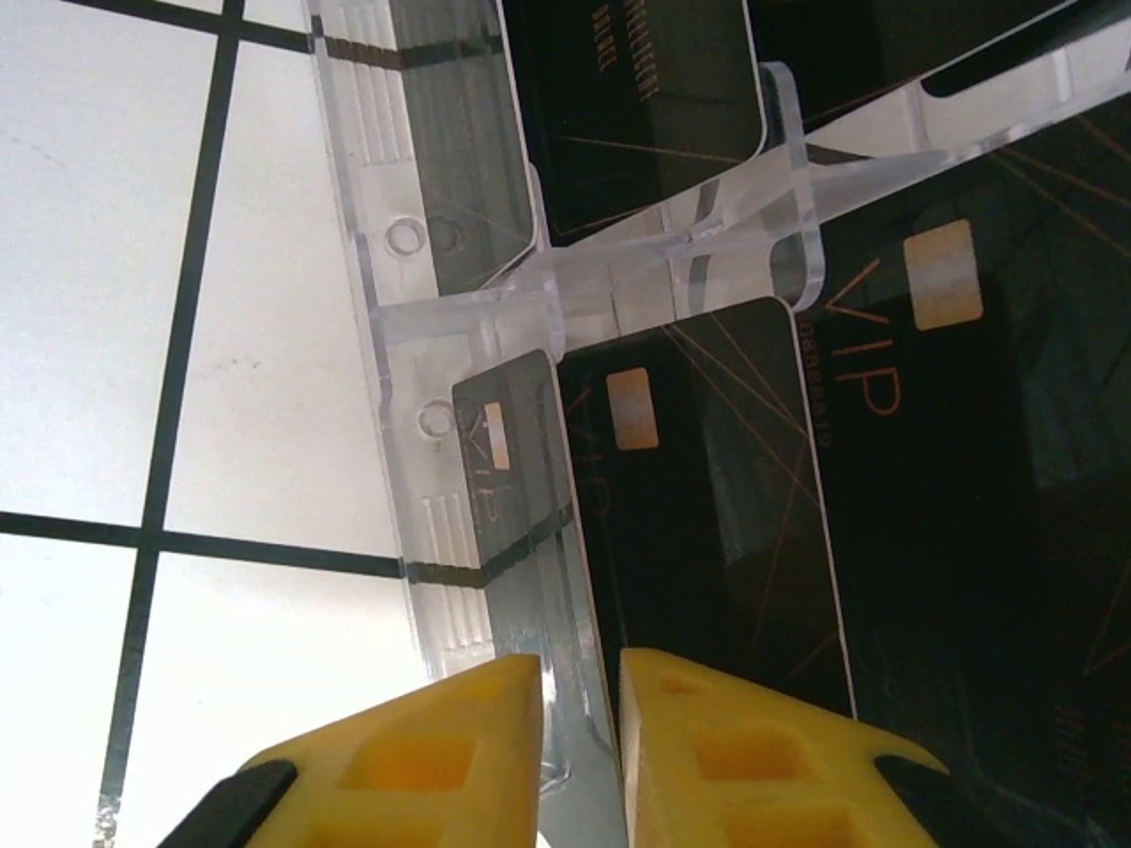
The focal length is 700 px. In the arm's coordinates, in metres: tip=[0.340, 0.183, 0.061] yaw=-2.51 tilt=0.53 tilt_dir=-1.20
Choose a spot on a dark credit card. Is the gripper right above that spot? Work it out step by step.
Dark credit card: pixel (638, 89)
Spot straight below the gripper: (561, 649)
Gap right in the image ≈ 0.008 m
Gap up in the image ≈ 0.077 m
Image right, in the arm's axes = (cos(yaw), sin(yaw)) = (cos(-2.51), sin(-2.51)) = (-0.807, -0.590)
Image up, in the arm's axes = (-sin(yaw), cos(yaw)) = (0.590, -0.807)
Move = gap right × image right + gap up × image up = 0.008 × (-0.807, -0.590) + 0.077 × (0.590, -0.807) = (0.039, -0.067) m
Goal = tip + move = (0.340, 0.183) + (0.039, -0.067) = (0.379, 0.116) m
Distance to move = √(0.039² + (-0.067)²) = 0.078 m
Lined up (within 0.02 m)? 0.078 ≥ 0.02, so no
